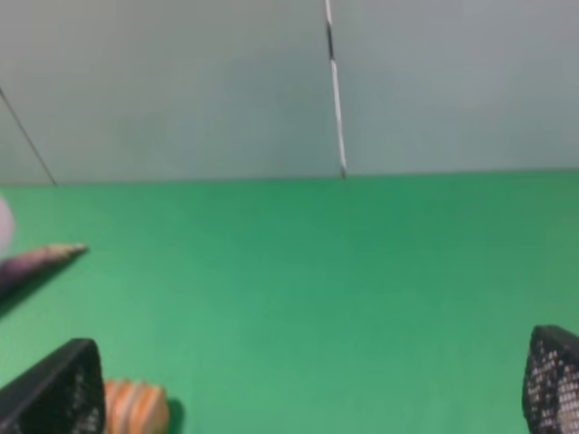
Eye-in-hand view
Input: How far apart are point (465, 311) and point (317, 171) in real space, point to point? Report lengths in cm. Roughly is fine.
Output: 26 centimeters
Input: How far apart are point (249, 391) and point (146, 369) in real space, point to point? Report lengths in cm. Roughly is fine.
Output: 10 centimeters
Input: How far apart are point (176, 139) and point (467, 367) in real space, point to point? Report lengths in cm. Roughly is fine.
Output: 42 centimeters
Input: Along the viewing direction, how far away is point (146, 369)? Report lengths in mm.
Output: 526 millimeters
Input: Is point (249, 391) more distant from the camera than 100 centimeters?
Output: no
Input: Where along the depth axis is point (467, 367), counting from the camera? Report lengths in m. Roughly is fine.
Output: 0.49 meters
